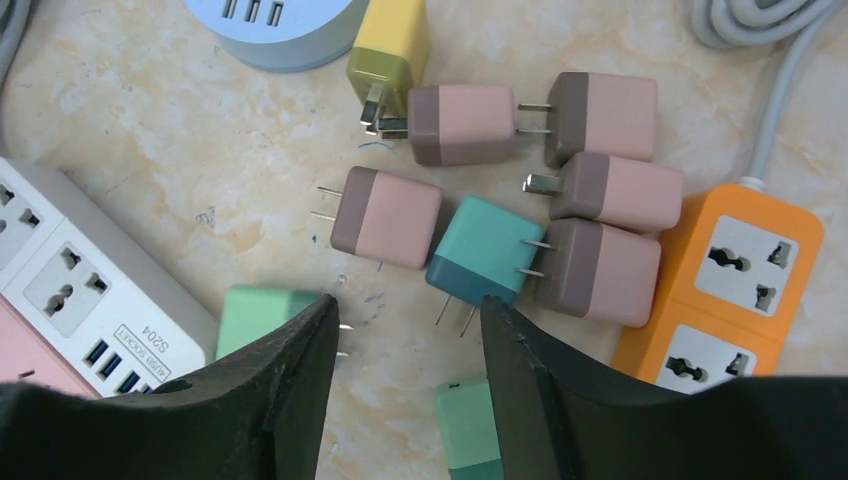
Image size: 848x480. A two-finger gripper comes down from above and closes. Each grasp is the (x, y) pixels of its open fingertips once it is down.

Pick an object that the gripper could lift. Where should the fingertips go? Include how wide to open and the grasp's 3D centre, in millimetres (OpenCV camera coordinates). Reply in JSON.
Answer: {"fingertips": [[457, 76], [458, 196]], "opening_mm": 61, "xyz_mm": [17, -53, 213]}

